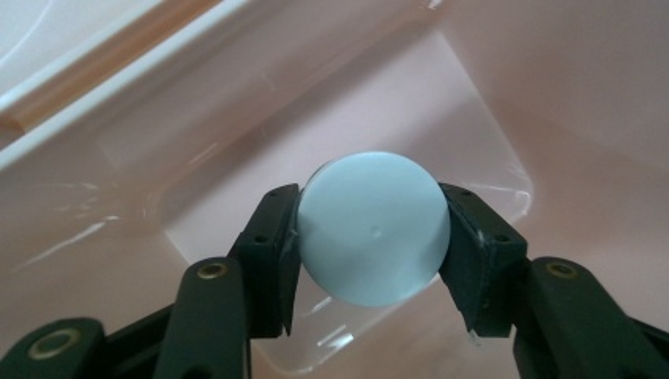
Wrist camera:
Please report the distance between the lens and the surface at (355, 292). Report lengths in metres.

0.090

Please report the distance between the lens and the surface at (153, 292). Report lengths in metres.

0.164

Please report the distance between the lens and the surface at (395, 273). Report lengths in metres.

0.090

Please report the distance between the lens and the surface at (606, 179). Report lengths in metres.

0.165

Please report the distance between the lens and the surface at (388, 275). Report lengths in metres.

0.090

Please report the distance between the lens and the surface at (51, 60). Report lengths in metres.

0.182

